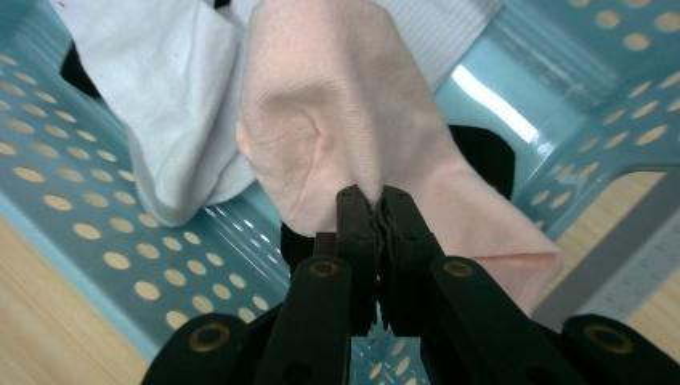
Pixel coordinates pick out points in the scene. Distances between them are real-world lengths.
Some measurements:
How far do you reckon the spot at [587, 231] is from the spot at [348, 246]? About 149 millimetres.
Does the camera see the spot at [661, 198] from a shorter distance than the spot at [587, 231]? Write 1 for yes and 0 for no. 1
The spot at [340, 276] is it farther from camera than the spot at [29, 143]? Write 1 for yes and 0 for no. 0
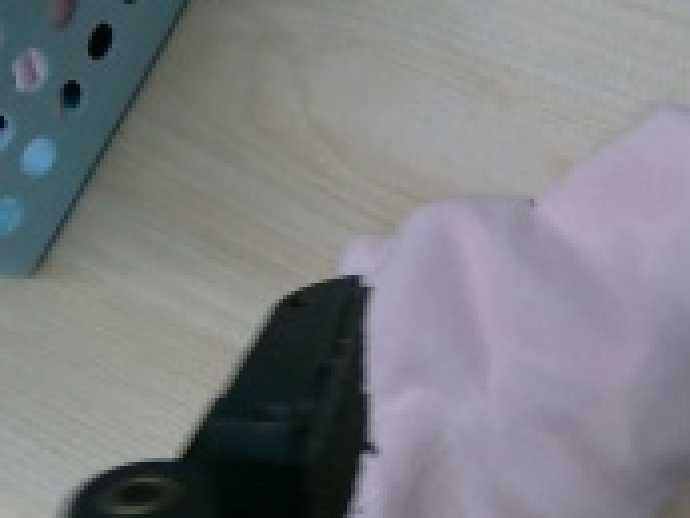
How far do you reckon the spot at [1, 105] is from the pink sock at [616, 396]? About 139 millimetres.
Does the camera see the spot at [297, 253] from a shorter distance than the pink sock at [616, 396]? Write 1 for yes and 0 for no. 0
